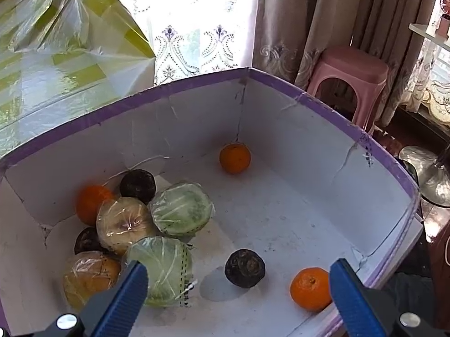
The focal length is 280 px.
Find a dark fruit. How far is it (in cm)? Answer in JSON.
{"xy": [244, 267], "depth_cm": 25.0}
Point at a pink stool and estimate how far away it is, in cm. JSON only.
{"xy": [365, 72], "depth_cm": 94.9}
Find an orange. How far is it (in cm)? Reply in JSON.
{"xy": [309, 285], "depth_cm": 23.3}
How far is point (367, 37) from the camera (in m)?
1.195
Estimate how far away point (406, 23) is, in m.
0.975
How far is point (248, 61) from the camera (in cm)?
111.0
